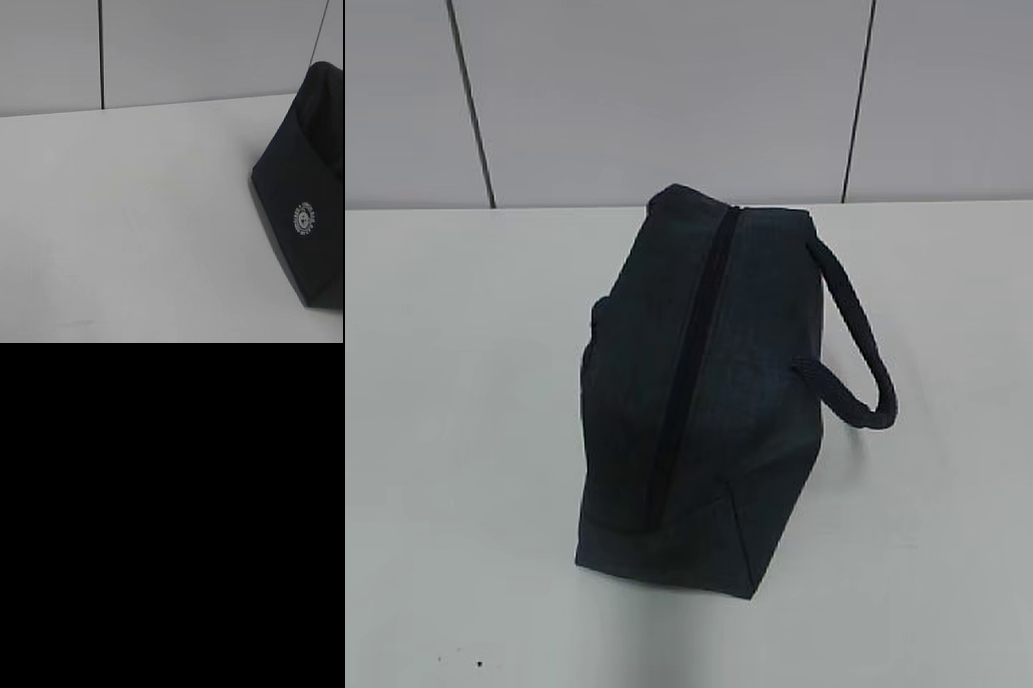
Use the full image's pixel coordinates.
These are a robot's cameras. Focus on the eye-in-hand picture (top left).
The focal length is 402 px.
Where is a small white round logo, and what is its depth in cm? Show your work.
Pixel: (304, 219)
Opposite edges: (304, 202), (304, 235)
Size in pixels = 235 - 202 = 33 px
Actual size ≈ 3.3 cm
Distance from the camera = focal length · actual size / size in pixels = 402 · 3.3 / 33 = 40.2 cm
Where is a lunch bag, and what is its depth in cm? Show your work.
Pixel: (335, 195)
Opposite edges: (317, 61), (317, 308)
Size in pixels = 308 - 61 = 247 px
Actual size ≈ 25.2 cm
Distance from the camera = focal length · actual size / size in pixels = 402 · 25.2 / 247 = 41.0 cm
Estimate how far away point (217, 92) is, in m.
0.73
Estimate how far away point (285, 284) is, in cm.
43.5
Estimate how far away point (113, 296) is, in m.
0.43
